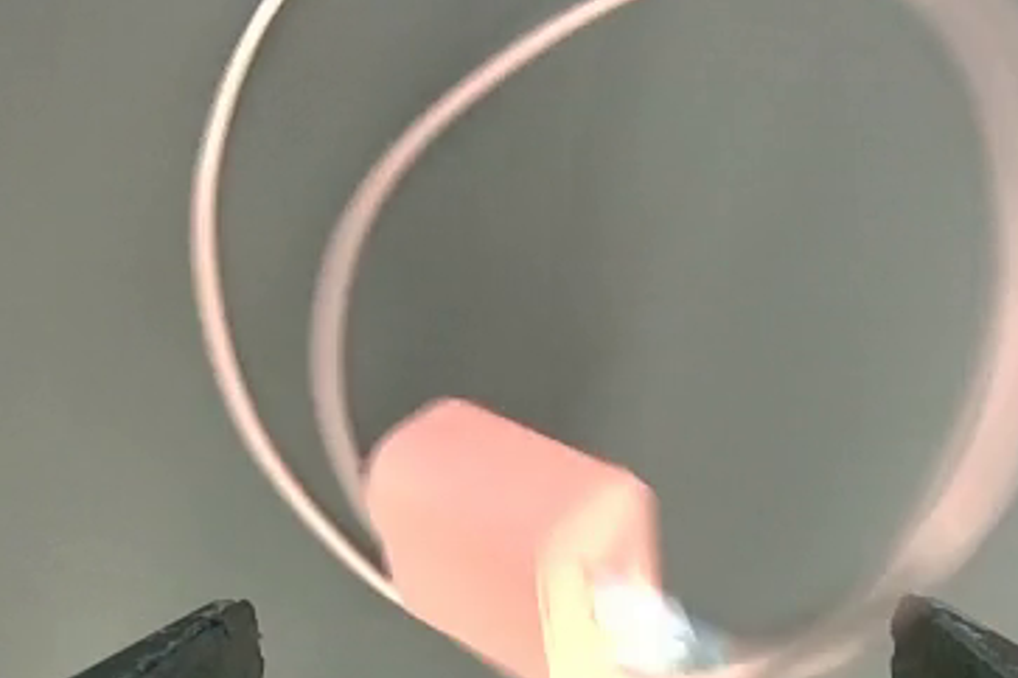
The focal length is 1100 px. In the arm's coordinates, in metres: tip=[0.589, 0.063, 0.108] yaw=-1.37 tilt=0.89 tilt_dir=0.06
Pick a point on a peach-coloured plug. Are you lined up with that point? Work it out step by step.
Peach-coloured plug: pixel (497, 519)
Spot straight below the gripper: (531, 596)
Gap right in the image ≈ -0.006 m
Gap up in the image ≈ 0.014 m
Image right, in the arm's axes = (cos(yaw), sin(yaw)) = (cos(-1.37), sin(-1.37)) = (0.199, -0.980)
Image up, in the arm's axes = (-sin(yaw), cos(yaw)) = (0.980, 0.199)
Move = gap right * image right + gap up * image up = -0.006 * (0.199, -0.980) + 0.014 * (0.980, 0.199) = (0.013, 0.009) m
New position = tip + move = (0.589, 0.063) + (0.013, 0.009) = (0.602, 0.072) m
Length of the move = sqrt(0.013^2 + 0.009^2) = 0.016 m
Lined up (within 0.02 m)? 0.016 < 0.02, so yes
